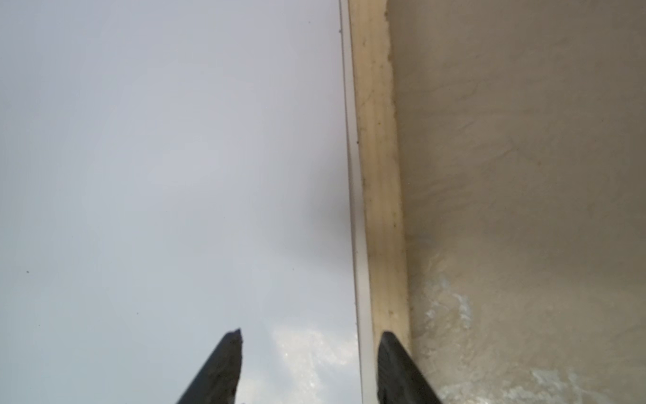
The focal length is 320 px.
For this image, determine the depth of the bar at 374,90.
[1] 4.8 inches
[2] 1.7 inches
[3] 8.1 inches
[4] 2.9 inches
[1] 4.8 inches
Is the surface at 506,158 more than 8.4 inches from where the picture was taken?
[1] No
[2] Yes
[1] No
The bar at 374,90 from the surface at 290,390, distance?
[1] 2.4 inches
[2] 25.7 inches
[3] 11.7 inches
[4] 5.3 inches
[4] 5.3 inches
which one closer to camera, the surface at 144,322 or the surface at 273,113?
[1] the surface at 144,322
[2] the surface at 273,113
[2] the surface at 273,113
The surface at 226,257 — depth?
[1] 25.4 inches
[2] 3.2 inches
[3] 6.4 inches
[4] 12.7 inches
[3] 6.4 inches
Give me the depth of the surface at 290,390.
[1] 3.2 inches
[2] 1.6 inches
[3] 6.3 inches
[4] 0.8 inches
[3] 6.3 inches
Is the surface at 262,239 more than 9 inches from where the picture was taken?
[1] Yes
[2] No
[2] No
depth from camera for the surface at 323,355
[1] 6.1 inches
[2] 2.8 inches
[1] 6.1 inches
